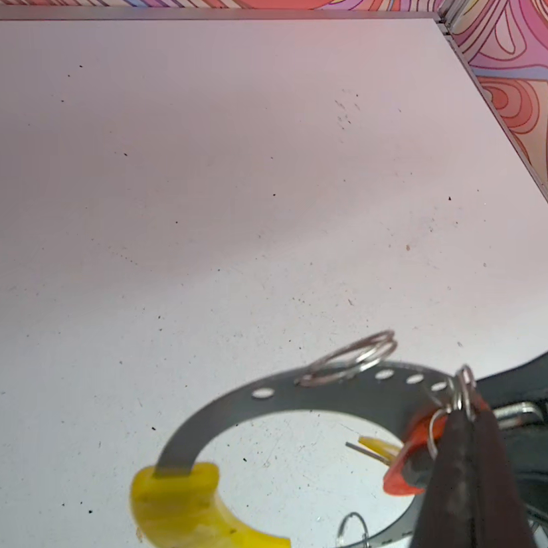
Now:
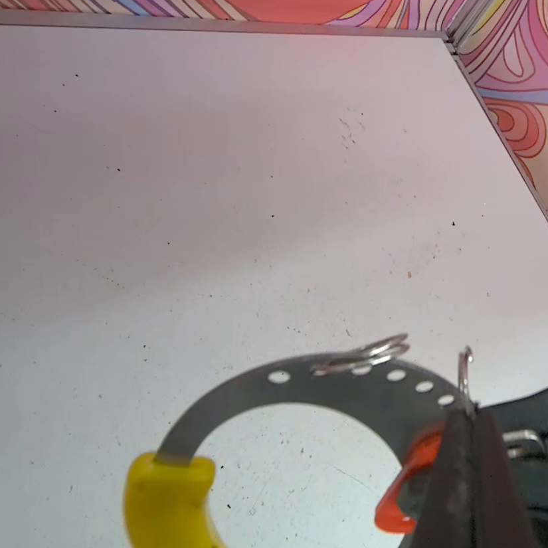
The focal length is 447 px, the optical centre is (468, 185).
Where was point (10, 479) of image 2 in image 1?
[45, 436]
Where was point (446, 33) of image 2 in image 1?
[437, 13]
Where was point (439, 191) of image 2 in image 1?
[435, 168]
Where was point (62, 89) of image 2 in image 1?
[67, 80]
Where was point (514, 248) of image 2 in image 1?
[510, 221]
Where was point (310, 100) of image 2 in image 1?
[306, 83]
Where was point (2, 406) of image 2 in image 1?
[33, 371]
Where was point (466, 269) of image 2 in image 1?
[463, 241]
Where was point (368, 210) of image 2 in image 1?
[366, 188]
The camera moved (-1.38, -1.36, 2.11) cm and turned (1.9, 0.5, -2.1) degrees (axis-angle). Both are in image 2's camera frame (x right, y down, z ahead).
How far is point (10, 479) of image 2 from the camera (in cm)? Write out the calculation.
Match in image 1: (45, 436)
Lens distortion: small, but non-square pixels can throw off triangulation
Depth by eye ≈ 31.3 cm
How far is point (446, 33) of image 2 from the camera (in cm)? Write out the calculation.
Match in image 1: (437, 13)
Lens distortion: small, but non-square pixels can throw off triangulation
Depth by eye ≈ 95.7 cm
